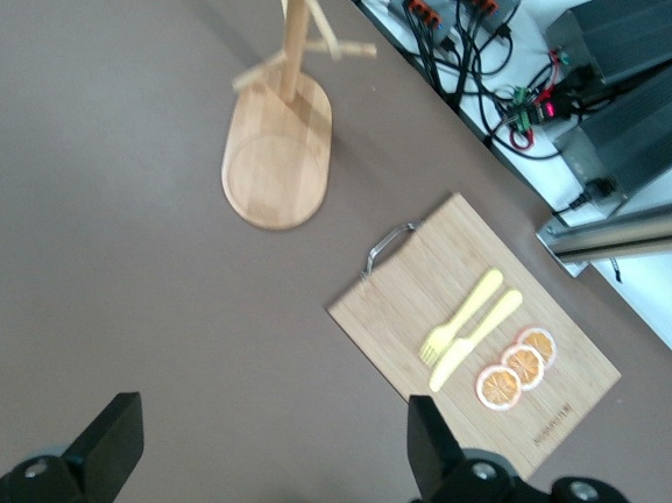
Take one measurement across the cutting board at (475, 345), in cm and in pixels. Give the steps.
Actual span ≈ 32.7 cm
Endpoints: (394, 254), (561, 440)
Span in the image = √((561 - 394)² + (440 - 254)²) = 250 px
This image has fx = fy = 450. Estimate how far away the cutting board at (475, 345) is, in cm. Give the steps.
Depth = focal length · actual span / span in the image = 450 · 32.7 / 250 = 58.9 cm
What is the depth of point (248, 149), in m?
0.596
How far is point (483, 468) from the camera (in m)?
0.104
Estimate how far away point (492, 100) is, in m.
0.655
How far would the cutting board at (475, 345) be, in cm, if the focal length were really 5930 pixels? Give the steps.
Depth = focal length · actual span / span in the image = 5930 · 32.7 / 250 = 775.6 cm
